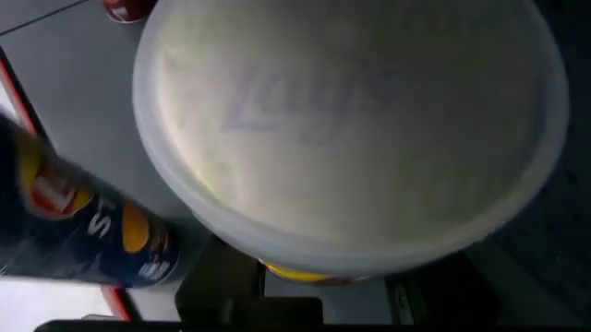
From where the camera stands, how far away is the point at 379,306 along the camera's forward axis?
0.257m

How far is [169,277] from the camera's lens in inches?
10.54

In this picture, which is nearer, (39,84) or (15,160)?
(15,160)

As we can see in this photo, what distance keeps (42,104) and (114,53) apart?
0.342 ft

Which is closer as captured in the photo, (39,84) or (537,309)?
(537,309)

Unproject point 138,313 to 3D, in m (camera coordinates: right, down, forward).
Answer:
(-0.132, 0.122, 0.257)

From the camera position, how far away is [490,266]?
278 mm

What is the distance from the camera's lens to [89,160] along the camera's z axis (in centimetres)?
32.1

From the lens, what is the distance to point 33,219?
12.8 centimetres

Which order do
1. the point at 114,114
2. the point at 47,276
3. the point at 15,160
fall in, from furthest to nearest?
1. the point at 114,114
2. the point at 47,276
3. the point at 15,160

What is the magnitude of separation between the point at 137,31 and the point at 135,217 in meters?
0.321

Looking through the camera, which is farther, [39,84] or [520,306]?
[39,84]

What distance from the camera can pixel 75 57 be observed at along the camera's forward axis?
39.1 cm

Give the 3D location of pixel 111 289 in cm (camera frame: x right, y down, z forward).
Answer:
(-16.1, 10.6, 26.7)

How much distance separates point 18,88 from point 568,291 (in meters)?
0.596

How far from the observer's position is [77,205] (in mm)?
152

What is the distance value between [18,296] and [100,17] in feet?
1.178

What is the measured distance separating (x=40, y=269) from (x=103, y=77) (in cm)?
30.6

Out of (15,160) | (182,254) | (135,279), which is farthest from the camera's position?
(182,254)

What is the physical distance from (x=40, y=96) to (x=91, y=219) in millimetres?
297

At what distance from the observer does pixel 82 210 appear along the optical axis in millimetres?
155

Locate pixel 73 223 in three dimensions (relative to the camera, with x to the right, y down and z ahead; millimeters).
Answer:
(-109, 27, 150)

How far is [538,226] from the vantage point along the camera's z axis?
0.782 ft
